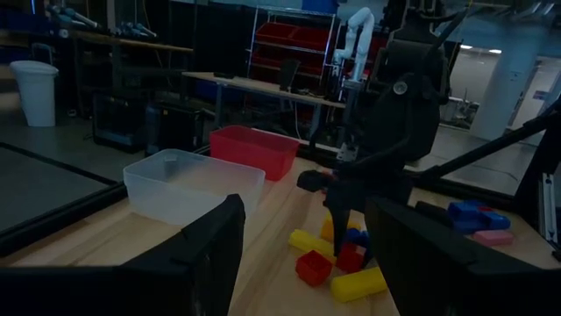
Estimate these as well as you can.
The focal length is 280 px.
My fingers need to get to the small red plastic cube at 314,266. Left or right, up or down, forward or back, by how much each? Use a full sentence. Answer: Using the gripper's own axes, the move from the fingertips to the small red plastic cube at 314,266 is 2.7 cm right, 17.9 cm down and 17.9 cm forward.
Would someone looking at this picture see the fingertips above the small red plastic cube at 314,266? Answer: Yes.
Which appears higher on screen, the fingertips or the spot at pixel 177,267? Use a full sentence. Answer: In the image, the fingertips appear higher than the spot at pixel 177,267.
